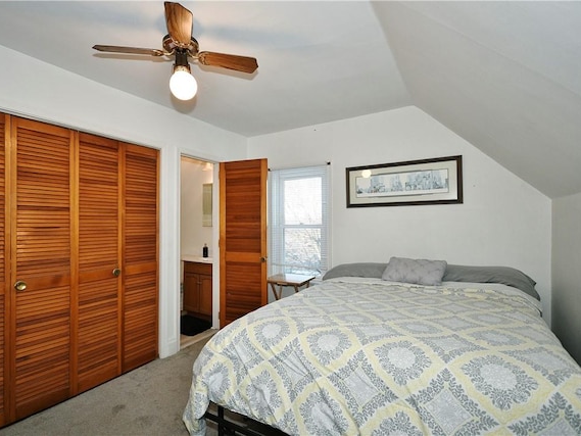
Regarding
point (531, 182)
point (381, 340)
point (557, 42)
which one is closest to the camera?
point (557, 42)

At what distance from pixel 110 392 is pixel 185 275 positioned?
6.31ft

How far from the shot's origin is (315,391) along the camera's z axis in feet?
4.48

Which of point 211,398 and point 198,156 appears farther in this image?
point 198,156

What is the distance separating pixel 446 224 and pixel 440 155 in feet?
2.27

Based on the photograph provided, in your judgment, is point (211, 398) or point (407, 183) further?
point (407, 183)

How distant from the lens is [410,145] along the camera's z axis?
121 inches

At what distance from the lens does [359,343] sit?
53.8 inches

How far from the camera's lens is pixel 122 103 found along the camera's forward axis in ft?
8.29

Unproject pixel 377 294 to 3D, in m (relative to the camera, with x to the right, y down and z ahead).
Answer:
(0.65, 0.58, 2.19)

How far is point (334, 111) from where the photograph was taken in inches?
124

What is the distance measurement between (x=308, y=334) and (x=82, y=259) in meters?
1.94

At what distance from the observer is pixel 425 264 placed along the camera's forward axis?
2.60 m

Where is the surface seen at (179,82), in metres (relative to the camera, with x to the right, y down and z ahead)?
(-0.59, -0.72, 1.52)

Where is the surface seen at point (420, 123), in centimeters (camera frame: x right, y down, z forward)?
(134, -98, 302)

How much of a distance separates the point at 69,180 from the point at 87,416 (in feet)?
5.59

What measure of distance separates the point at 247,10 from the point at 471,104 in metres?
1.59

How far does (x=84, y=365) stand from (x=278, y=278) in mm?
1908

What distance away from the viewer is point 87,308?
229cm

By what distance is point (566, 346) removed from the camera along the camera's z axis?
2.32 metres

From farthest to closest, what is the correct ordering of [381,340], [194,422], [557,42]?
[194,422] → [381,340] → [557,42]

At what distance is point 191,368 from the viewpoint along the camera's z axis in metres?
2.63

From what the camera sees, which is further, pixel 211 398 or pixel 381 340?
pixel 211 398
